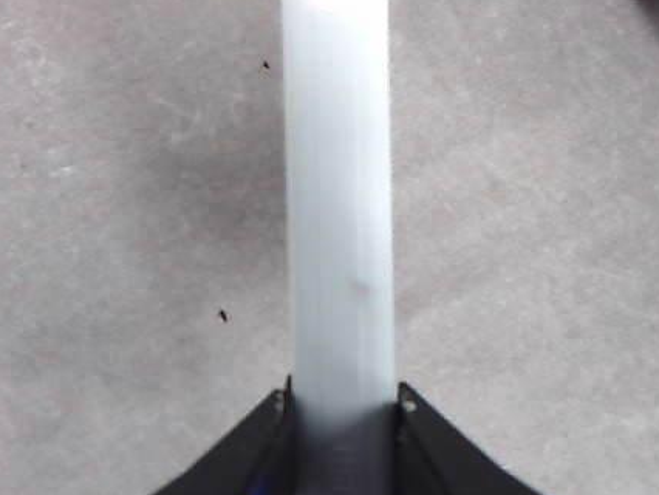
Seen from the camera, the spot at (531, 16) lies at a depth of 34.9 centimeters.
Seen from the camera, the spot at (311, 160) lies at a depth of 11.2 centimeters.
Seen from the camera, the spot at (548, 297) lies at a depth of 31.2 centimeters.
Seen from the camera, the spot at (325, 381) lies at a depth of 11.3 centimeters.
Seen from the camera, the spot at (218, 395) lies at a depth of 29.2 centimeters.
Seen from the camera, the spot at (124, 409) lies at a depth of 28.8 centimeters.
